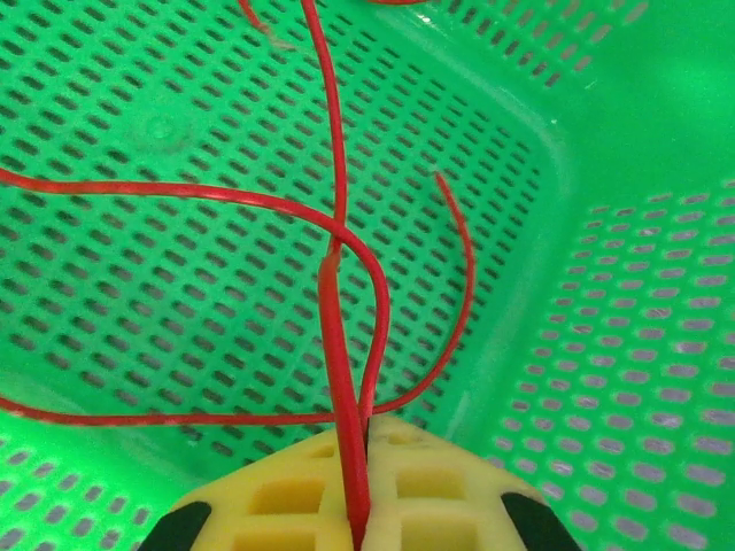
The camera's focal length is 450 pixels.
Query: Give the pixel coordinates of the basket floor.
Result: (643, 344)
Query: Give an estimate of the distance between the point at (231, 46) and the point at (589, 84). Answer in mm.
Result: 138 mm.
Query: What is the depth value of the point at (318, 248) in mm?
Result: 164 mm.
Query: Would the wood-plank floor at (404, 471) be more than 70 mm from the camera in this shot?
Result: Not in this picture.
